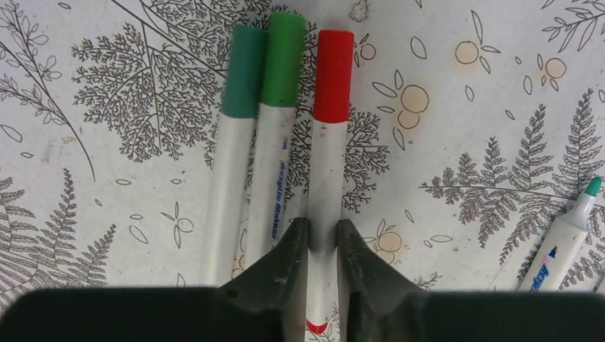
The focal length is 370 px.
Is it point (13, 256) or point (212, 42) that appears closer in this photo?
point (212, 42)

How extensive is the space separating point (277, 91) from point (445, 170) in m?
0.072

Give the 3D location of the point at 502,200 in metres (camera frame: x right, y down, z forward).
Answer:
(0.082, 0.012, 0.145)

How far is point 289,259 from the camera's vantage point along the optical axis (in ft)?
0.322

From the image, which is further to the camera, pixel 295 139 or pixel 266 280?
pixel 295 139

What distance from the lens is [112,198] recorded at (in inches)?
6.01

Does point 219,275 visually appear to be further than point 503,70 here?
Yes

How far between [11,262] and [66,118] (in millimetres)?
73

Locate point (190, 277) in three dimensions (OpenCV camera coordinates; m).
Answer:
(-0.049, 0.047, 0.162)

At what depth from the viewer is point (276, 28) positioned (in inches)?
4.82

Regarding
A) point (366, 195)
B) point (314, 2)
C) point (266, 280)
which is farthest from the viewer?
point (366, 195)

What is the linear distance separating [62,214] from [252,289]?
0.118 m

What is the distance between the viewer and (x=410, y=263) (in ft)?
0.509

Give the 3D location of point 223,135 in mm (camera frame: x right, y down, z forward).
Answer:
(-29, -13, 137)

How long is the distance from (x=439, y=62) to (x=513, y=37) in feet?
0.088

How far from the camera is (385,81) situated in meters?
0.133

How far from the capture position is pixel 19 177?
0.498ft

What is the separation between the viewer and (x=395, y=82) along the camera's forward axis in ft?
0.437

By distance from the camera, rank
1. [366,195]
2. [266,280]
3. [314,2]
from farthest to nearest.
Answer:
1. [366,195]
2. [314,2]
3. [266,280]

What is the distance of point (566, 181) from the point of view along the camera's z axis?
14.1 centimetres

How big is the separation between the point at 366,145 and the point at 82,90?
0.107 metres

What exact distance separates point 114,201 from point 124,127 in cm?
3.2

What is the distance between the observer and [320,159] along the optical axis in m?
0.131
